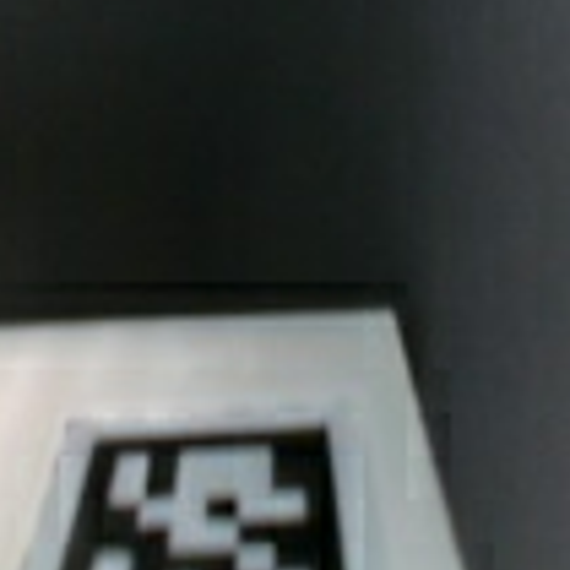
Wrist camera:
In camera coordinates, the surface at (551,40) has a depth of 3.4 in.
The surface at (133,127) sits 3.4 in from the camera.
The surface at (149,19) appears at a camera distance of 3.4 in.
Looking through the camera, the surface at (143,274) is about 3.5 in away.
